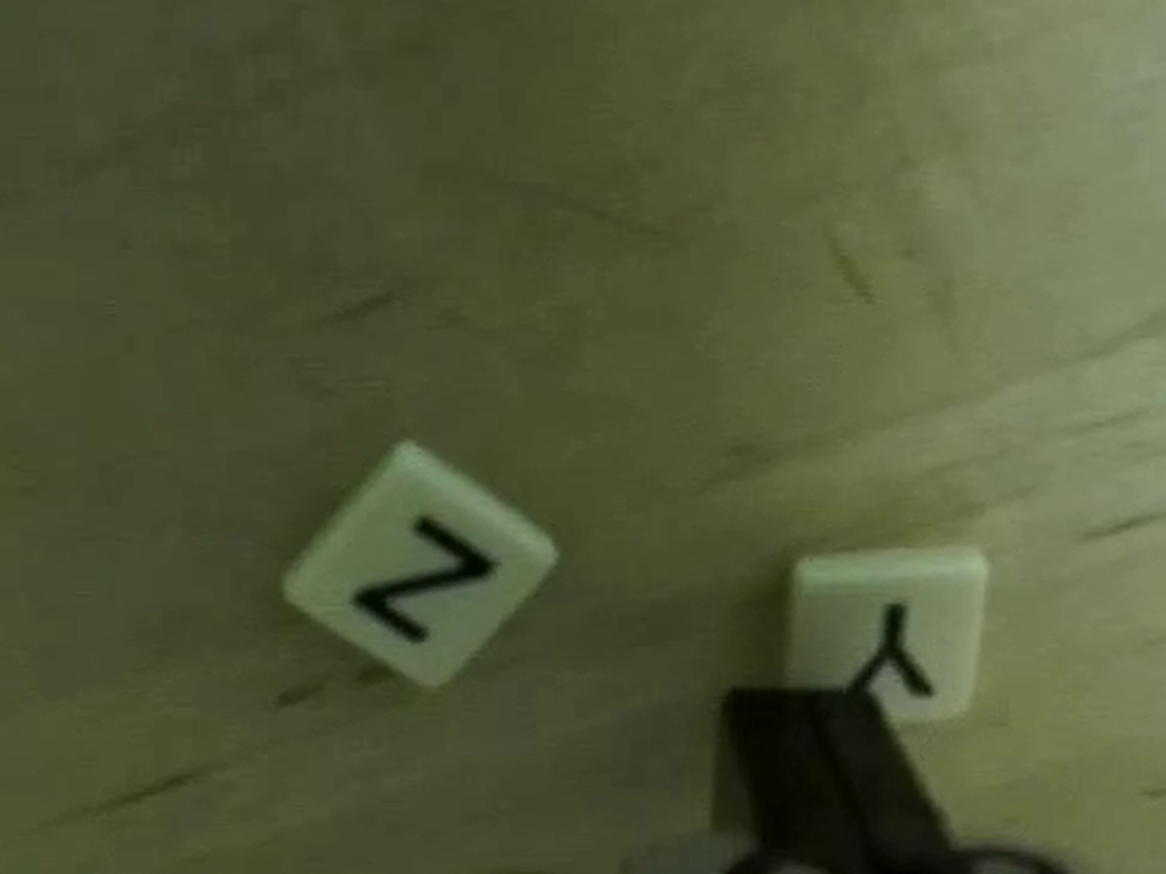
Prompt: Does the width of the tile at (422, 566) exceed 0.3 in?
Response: yes

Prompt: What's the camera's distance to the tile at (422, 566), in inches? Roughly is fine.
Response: about 6 in

